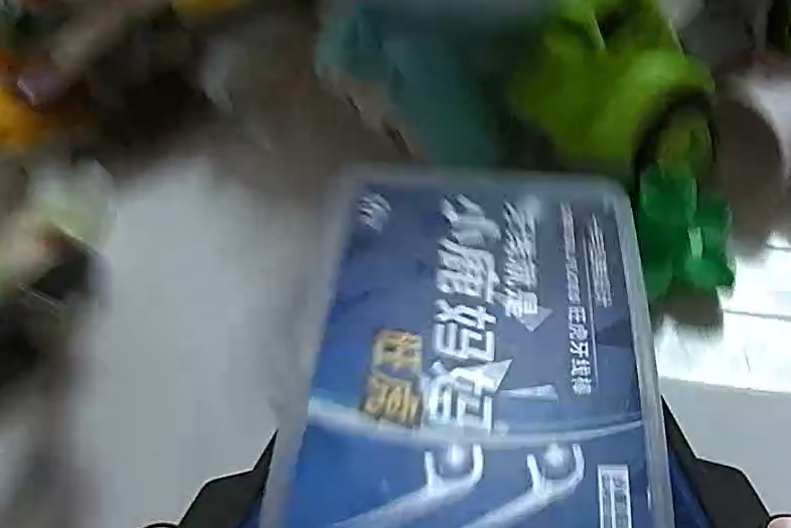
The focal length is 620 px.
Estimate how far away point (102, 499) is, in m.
0.138
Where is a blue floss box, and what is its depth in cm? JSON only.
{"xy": [480, 403], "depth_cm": 8.9}
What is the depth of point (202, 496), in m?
0.081
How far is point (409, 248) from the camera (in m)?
0.106
